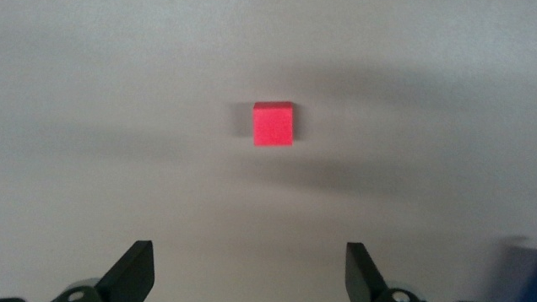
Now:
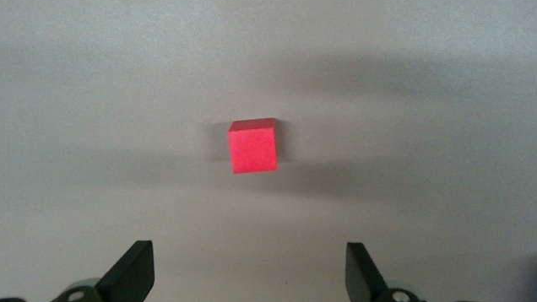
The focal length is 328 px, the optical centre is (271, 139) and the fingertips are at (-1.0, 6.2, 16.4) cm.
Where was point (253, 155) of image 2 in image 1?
[273, 131]
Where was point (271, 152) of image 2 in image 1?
[288, 130]
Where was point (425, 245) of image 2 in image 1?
[412, 230]
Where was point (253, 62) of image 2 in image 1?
[277, 52]
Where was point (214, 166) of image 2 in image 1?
[234, 141]
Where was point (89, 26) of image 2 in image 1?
[136, 10]
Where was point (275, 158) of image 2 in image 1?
[292, 135]
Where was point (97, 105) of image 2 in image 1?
[136, 80]
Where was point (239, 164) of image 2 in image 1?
[260, 138]
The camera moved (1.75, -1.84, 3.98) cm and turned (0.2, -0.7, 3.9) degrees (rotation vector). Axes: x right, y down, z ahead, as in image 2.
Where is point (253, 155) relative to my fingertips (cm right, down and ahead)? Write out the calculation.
Match in image 1: (273, 131)
Lens distortion: small
With the camera's turn undone = (273, 131) rotated by (-0.2, 0.7, -3.9) degrees = (276, 132)
Shift in x = 276 - 253 = 23 px
Pixels from centre = 276 - 271 = 5 px
Depth = (focal length * move right - pixels from centre * move ahead) / shift = (328 * 1.75 - 5 * 3.98) / 23 = (574 - 19.9) / 23 = 554.1 / 23 = 24.1 cm
Right of the camera = (x - centre x) * depth / focal length = (253 - 271) * 24.1 / 328 = -1.3 cm
Down from the camera = (y - centre y) * depth / focal length = (155 - 139) * 24.1 / 328 = 1.2 cm
From the fingertips = (right, down, depth) - fingertips = (-1.3, 1.2, 24.1) - (-1.0, 6.2, 16.4) = (-0.3, -5.0, 7.7) cm
Between the fingers? no
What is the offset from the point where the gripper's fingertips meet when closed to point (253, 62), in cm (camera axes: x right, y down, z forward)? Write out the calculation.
Match in image 1: (277, 52)
Lens distortion: small
With the camera's turn undone = (277, 52) rotated by (-0.2, 0.7, -3.9) degrees = (275, 53)
Shift in x = 275 - 253 = 22 px
Pixels from centre = 275 - 271 = 4 px
Depth = (focal length * move right - pixels from centre * move ahead) / shift = (328 * 1.75 - 4 * 3.98) / 22 = (574 - 15.92) / 22 = 558.08 / 22 = 25.4 cm
Right of the camera = (x - centre x) * depth / focal length = (253 - 271) * 25.4 / 328 = -1.4 cm
Down from the camera = (y - centre y) * depth / focal length = (62 - 139) * 25.4 / 328 = -6.0 cm
From the fingertips = (right, down, depth) - fingertips = (-1.4, -6.0, 25.4) - (-1.0, 6.2, 16.4) = (-0.4, -12.2, 9.0) cm
Between the fingers? no
